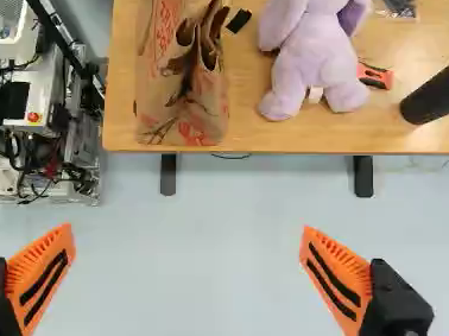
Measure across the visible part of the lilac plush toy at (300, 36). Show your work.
Physical size ~ 17.2 cm
Opposite edges: (259, 36), (351, 36)
Apparent size = 351 - 259 = 92 px
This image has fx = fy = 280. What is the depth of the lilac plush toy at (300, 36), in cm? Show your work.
Distance from the camera = focal length * physical size / apparent size = 280 * 17.2 / 92 = 52.3 cm
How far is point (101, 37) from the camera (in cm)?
120.2
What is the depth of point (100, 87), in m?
1.242
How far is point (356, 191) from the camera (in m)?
1.246
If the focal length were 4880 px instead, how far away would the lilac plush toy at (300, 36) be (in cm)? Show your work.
Distance from the camera = focal length * physical size / apparent size = 4880 * 17.2 / 92 = 912.3 cm
